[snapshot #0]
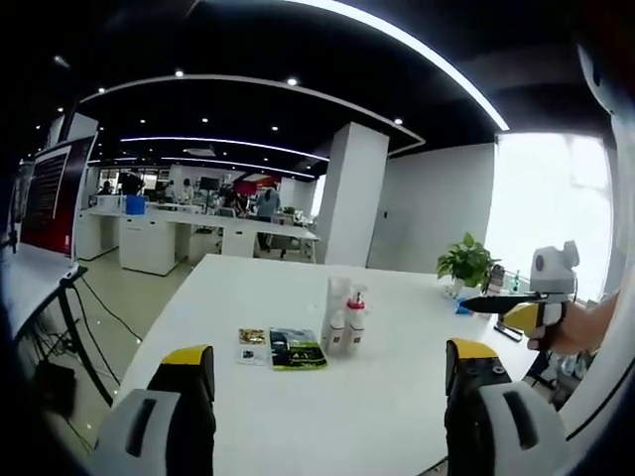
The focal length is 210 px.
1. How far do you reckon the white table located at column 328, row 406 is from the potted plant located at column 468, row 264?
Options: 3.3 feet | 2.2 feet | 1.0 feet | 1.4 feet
3.3 feet
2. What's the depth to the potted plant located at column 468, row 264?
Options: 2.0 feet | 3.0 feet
3.0 feet
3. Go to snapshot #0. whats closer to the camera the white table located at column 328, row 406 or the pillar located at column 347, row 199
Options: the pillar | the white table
the white table
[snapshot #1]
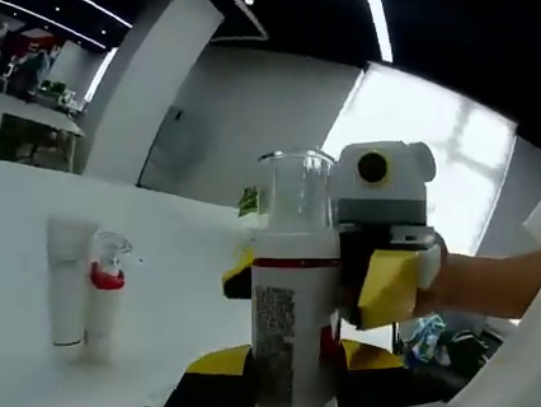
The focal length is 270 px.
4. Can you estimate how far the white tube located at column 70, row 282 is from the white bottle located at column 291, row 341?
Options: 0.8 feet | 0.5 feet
0.8 feet
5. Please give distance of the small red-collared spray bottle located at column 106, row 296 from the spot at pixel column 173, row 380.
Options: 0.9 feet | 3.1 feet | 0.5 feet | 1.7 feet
0.5 feet
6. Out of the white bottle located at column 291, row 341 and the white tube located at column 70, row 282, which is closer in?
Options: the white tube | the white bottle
the white bottle
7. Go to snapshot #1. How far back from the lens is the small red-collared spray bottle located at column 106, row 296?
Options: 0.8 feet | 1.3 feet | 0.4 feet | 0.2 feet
0.8 feet
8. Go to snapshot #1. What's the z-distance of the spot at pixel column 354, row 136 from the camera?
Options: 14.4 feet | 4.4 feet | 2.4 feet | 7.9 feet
7.9 feet
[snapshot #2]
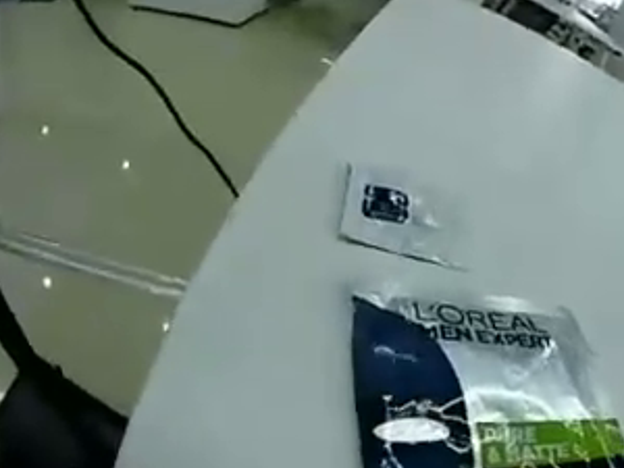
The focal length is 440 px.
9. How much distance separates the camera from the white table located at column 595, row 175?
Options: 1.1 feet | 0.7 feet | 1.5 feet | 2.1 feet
1.1 feet
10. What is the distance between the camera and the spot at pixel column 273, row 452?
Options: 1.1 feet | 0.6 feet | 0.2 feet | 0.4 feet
0.4 feet
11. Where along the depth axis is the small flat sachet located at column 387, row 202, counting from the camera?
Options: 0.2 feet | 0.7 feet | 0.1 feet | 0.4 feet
0.7 feet
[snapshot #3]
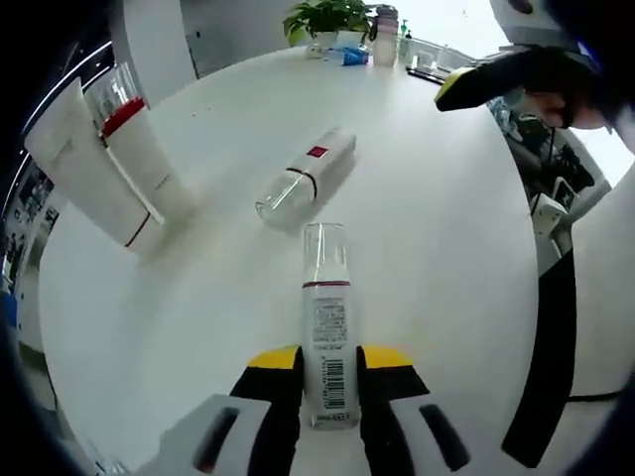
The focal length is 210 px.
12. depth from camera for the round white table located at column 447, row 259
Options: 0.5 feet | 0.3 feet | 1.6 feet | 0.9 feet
0.5 feet
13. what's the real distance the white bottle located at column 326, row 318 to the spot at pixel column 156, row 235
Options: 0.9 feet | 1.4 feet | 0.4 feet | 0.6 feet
0.6 feet
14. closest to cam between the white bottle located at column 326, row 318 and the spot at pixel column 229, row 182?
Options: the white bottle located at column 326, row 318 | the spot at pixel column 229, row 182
the white bottle located at column 326, row 318
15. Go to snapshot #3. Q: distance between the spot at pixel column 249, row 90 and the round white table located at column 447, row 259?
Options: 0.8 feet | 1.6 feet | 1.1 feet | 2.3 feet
1.6 feet
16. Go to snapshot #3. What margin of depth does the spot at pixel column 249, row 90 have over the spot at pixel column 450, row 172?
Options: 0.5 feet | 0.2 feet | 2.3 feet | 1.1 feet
0.5 feet
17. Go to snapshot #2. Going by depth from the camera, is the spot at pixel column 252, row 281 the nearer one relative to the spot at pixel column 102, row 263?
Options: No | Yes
Yes
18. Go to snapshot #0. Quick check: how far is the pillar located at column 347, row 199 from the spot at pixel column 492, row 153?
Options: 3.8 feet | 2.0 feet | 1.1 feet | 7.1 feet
7.1 feet
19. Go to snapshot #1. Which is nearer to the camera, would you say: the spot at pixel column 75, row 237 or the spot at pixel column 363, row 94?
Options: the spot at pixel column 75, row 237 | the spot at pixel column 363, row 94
the spot at pixel column 75, row 237
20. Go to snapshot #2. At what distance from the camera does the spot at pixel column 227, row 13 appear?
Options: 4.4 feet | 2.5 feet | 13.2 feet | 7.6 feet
7.6 feet
